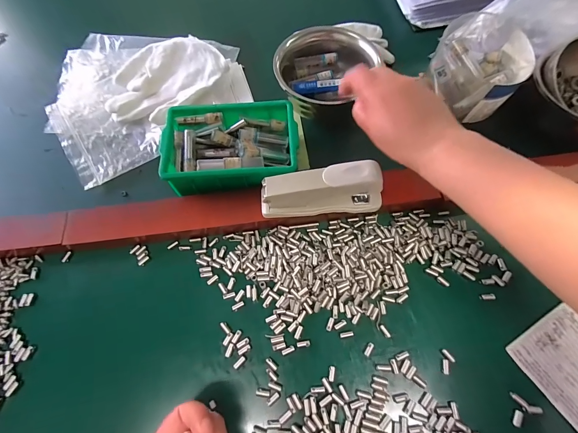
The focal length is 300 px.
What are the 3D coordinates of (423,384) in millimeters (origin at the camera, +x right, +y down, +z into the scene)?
(122, 152, 274)

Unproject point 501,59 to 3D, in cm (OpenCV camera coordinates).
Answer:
(25.5, -18.8, 36.3)

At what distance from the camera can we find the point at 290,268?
1.009 ft

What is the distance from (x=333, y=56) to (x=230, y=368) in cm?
38.5

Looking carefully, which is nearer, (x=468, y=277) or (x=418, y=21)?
(x=468, y=277)

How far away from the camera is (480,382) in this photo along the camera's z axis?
27.7 centimetres

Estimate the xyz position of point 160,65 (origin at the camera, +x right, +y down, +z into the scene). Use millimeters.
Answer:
(-174, -204, 407)

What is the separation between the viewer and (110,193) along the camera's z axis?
1.179 feet

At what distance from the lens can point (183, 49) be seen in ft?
1.341

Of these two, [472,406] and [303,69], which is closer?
[472,406]

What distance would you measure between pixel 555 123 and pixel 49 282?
59.2cm

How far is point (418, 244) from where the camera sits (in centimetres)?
32.2

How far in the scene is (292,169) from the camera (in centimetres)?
31.6

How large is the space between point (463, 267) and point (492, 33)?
0.316 meters

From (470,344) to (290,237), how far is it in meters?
0.204

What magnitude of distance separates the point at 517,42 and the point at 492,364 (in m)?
0.350

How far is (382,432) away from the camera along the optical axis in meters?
0.258

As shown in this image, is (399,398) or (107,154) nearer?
(399,398)

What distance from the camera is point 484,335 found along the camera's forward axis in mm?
292

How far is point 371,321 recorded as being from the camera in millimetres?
298

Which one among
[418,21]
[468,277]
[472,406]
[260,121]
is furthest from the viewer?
[418,21]

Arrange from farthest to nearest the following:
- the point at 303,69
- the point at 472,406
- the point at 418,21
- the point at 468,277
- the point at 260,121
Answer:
the point at 418,21 → the point at 303,69 → the point at 260,121 → the point at 468,277 → the point at 472,406

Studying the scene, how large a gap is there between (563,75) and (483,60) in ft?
0.355
